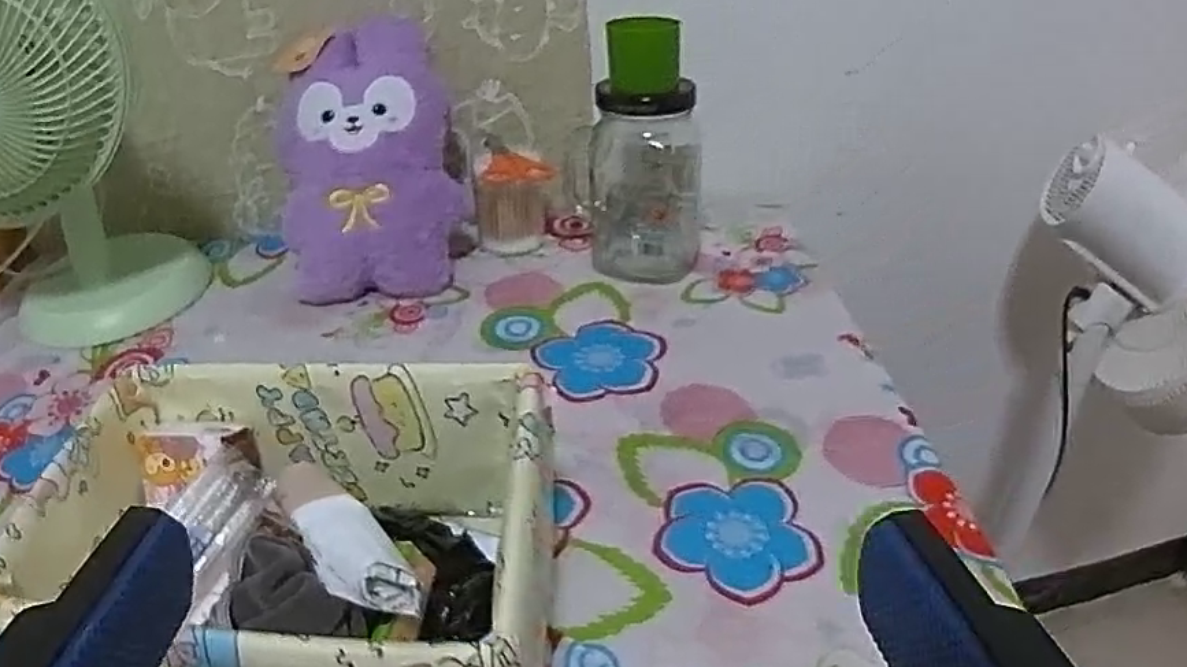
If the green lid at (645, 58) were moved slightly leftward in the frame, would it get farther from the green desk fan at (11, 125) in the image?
No.

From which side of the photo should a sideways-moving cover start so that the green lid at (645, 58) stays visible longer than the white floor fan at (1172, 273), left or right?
Right.

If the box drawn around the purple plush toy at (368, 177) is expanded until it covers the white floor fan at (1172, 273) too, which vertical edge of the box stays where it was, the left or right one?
Left.

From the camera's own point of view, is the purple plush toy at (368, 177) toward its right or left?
Left.

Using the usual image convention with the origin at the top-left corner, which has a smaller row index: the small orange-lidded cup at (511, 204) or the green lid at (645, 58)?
The green lid.

